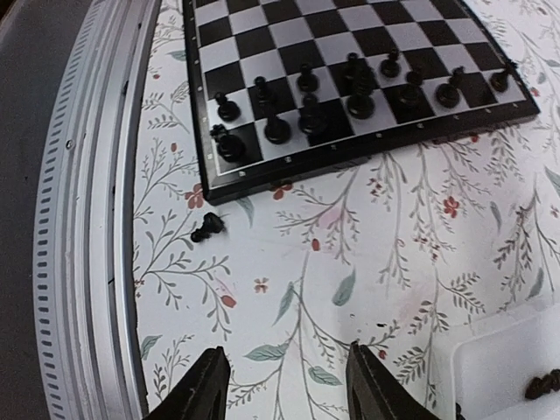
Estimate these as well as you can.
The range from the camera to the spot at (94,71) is 10.7 in.
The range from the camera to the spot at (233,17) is 9.3 in.
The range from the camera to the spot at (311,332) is 7.2 in.
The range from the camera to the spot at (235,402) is 6.9 in.
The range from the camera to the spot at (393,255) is 7.3 in.
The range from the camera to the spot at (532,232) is 6.7 in.
